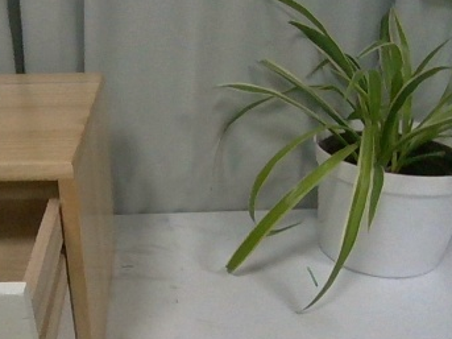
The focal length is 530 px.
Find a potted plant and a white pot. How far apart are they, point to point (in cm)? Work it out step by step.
Potted plant: at (384, 154), depth ≈ 52.6 cm
White pot: at (419, 207), depth ≈ 50.4 cm
Offset across the image ≈ 6.0 cm
Depth offset = 52.6 - 50.4 = 2.2 cm
Straight-line distance = sqrt(offset across the image^2 + depth offset^2) = sqrt(6.0^2 + 2.2^2) = 6.4 cm
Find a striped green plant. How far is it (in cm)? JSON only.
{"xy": [381, 78], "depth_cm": 57.1}
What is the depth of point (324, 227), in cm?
59.6
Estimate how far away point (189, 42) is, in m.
0.577
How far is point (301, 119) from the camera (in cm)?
62.1
